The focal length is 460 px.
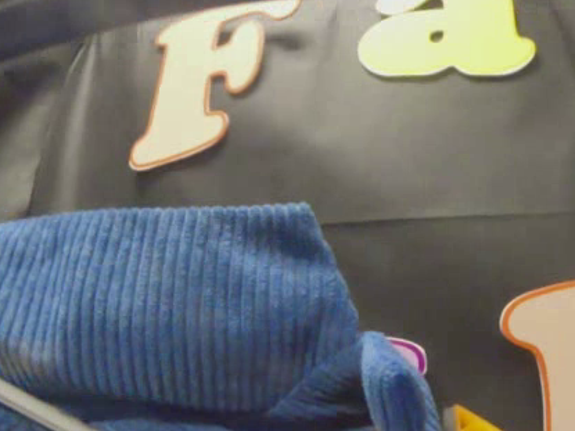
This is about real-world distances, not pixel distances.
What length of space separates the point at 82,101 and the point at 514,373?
31.19 inches

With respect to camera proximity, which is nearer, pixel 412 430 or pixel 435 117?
pixel 412 430

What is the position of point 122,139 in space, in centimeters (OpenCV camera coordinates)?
(-25.4, -12.4, 62.3)

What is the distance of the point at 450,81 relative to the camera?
50.4cm

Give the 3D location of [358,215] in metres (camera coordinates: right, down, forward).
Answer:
(0.073, 0.000, 0.456)

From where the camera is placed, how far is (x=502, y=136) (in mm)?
447

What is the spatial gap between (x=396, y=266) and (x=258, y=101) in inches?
12.30

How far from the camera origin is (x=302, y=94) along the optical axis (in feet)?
1.829

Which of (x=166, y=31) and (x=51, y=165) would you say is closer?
(x=51, y=165)

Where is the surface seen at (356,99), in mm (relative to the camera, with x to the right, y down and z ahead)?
(80, -164, 530)

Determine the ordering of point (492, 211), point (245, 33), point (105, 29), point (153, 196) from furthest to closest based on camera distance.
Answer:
1. point (245, 33)
2. point (153, 196)
3. point (492, 211)
4. point (105, 29)

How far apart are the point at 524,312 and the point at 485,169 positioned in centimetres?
18.2

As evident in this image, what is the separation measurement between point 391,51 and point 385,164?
206 millimetres

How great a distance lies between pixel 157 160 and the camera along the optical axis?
579 mm

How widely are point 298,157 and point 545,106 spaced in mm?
306

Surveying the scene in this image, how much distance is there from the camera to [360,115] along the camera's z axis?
0.516 meters

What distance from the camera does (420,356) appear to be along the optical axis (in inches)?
14.73

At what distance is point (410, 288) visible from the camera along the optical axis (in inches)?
15.95

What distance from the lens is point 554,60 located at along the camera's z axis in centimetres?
48.0

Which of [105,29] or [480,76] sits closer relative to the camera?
[105,29]

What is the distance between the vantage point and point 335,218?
463 millimetres

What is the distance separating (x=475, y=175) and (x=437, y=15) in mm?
318

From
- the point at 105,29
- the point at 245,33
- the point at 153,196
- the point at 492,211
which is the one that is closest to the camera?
the point at 105,29
